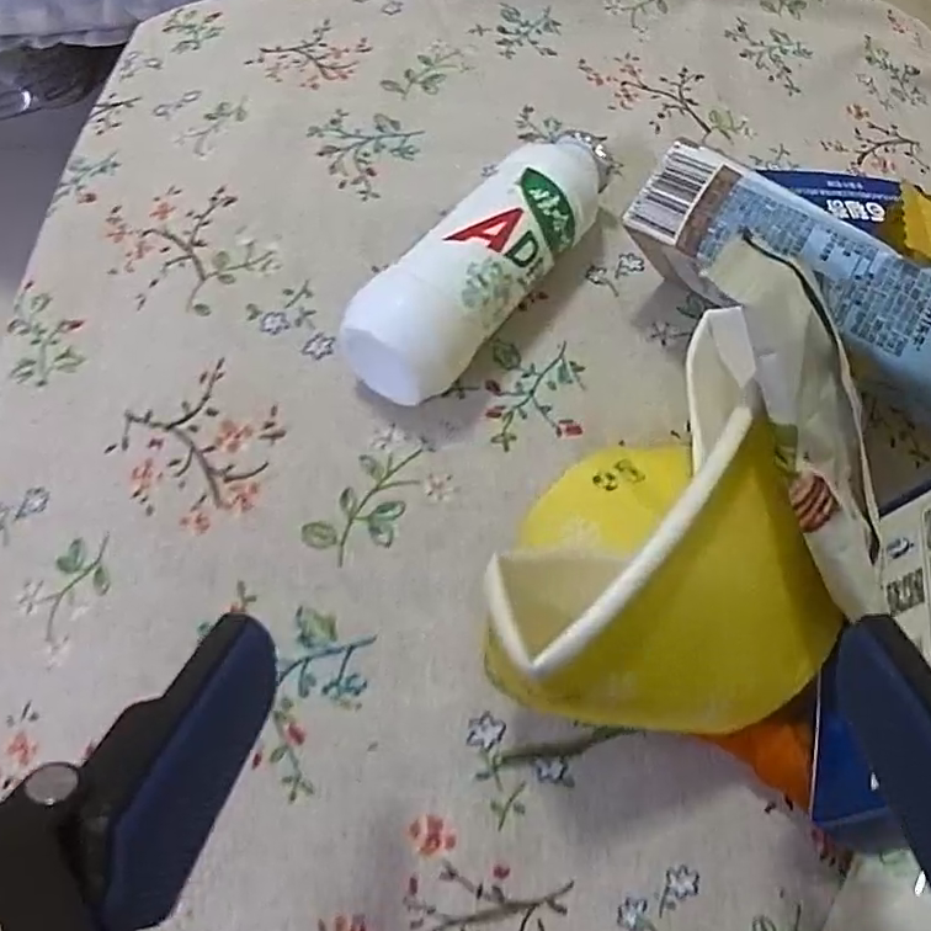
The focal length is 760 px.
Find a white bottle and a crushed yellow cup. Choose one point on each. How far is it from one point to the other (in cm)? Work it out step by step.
White bottle: at (469, 270), depth ≈ 20.9 cm
Crushed yellow cup: at (660, 621), depth ≈ 12.2 cm
Gap across the image ≈ 8.6 cm
Depth gap = 20.9 − 12.2 = 8.7 cm
Distance = √(gap across the image² + depth gap²) = √(8.6² + 8.7²) = 12.2 cm
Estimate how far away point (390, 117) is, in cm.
28.8
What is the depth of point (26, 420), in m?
0.206
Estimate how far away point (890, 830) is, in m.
0.137
